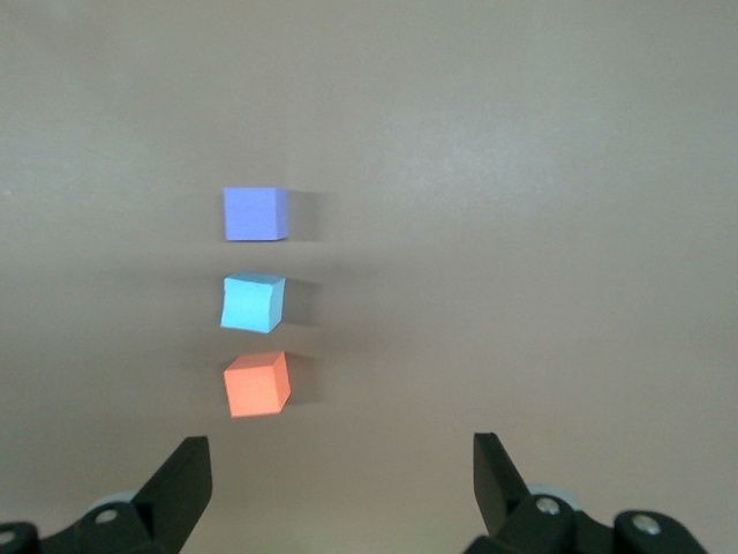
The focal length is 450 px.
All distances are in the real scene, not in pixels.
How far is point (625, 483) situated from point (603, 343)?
0.208 meters

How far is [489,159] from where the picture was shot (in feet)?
1.793

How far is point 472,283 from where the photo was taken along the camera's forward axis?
0.574m

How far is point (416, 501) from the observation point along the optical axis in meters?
0.632

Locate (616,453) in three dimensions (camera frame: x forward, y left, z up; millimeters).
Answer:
(606, -335, -239)

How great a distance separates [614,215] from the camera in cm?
55.1

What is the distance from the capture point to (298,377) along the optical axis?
1.989 feet

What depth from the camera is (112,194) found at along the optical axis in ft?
1.877

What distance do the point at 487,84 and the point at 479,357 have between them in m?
0.341

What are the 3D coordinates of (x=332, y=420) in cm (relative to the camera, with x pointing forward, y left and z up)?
(61.5, 5.4, -19.6)

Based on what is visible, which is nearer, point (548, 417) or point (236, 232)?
point (236, 232)

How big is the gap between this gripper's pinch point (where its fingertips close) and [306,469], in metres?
0.517

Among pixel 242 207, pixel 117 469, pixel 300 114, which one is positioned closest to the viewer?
pixel 242 207

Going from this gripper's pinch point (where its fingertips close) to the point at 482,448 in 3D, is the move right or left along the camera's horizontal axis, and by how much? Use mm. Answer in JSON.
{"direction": "right", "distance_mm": 46}

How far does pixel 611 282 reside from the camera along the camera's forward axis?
1.856ft

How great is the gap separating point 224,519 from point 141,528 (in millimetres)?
646

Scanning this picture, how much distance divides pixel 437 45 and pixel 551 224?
25.7cm

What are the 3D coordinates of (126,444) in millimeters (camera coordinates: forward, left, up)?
(634, 352, -238)

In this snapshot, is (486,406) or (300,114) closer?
(300,114)

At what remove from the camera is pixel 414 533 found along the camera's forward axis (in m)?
0.641

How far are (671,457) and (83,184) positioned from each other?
0.864m

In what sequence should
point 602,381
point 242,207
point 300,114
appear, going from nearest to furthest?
1. point 242,207
2. point 300,114
3. point 602,381

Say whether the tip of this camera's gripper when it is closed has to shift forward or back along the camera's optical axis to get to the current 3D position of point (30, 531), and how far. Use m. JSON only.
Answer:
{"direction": "back", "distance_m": 0.067}

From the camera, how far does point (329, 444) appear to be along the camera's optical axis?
622 mm

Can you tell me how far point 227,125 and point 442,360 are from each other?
407 millimetres

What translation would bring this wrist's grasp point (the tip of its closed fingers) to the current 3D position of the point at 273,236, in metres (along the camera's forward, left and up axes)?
(0.350, 0.102, 0.109)
